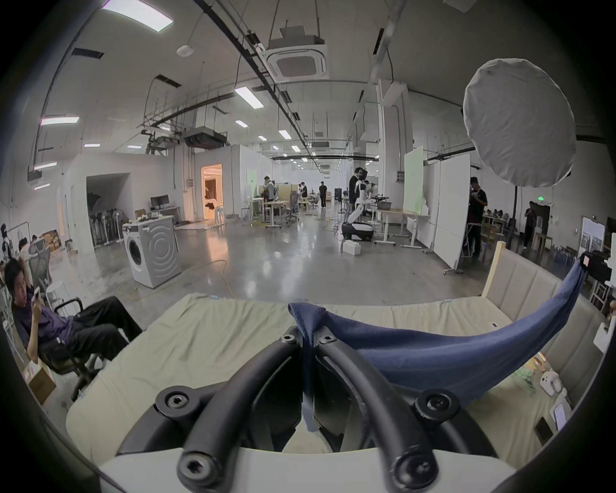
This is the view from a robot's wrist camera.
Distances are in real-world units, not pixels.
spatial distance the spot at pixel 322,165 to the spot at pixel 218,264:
18.6 ft
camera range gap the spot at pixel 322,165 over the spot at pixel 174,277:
15.0 ft
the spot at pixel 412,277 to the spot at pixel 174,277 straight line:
11.0 ft
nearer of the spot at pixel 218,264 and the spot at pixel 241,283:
the spot at pixel 241,283
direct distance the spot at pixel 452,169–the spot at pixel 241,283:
11.9 ft
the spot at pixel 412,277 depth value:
7.3 ft
